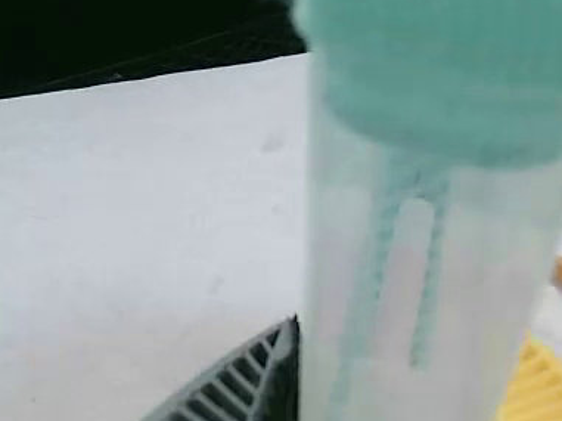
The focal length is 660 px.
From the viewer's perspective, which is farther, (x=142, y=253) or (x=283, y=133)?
(x=283, y=133)

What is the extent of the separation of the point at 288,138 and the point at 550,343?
21.3 centimetres

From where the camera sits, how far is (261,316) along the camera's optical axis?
31.8cm

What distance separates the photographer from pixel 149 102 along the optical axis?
0.48 metres

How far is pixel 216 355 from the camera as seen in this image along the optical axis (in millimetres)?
302

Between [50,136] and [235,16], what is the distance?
367 mm

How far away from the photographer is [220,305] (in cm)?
32.6

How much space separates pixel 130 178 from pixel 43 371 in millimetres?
142

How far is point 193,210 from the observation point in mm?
383

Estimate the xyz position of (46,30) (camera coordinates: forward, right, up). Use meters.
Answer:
(0.722, -0.242, 0.187)

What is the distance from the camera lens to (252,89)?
0.48 m

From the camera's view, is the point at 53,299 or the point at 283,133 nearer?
the point at 53,299

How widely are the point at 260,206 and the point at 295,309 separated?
83mm

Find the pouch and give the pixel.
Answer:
(459, 157)

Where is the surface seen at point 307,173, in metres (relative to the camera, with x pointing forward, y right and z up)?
(0.404, 0.016, 0.022)

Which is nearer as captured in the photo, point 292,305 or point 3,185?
point 292,305

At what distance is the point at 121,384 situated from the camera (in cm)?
29.4

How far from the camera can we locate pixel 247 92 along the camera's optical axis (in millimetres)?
483
